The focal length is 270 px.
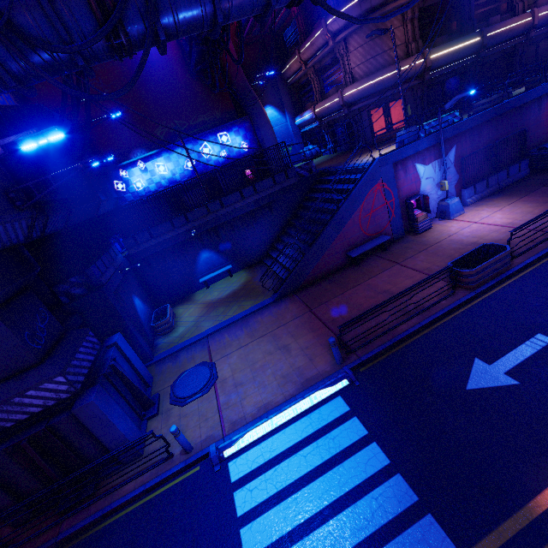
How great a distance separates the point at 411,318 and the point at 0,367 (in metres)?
12.8

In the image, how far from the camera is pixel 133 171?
2180cm

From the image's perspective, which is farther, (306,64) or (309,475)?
(306,64)

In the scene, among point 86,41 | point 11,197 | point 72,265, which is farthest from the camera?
point 72,265

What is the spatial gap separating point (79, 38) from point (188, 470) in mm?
11324

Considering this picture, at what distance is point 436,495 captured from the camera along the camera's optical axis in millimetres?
5629

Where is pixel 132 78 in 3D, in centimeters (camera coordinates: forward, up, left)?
(608, 434, 315)

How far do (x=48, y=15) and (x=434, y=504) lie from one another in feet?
41.1

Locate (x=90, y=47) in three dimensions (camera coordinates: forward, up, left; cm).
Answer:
(630, 521, 422)

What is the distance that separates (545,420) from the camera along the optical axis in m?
6.07

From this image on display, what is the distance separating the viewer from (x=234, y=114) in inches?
925

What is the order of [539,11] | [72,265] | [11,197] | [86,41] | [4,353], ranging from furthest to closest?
1. [539,11]
2. [72,265]
3. [11,197]
4. [4,353]
5. [86,41]

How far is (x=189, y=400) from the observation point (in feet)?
33.8

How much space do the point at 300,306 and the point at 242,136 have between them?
17.3 meters

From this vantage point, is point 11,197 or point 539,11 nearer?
point 11,197

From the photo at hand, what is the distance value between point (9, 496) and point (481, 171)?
25.5m

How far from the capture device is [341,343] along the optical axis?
30.3 feet

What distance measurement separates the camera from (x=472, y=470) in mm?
5773

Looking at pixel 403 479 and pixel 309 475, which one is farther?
pixel 309 475

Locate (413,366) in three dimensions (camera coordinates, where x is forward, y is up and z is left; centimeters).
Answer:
(843, -286, -428)

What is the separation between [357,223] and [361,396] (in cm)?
940

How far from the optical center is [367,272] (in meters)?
13.8

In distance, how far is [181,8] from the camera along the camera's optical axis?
6.47 meters
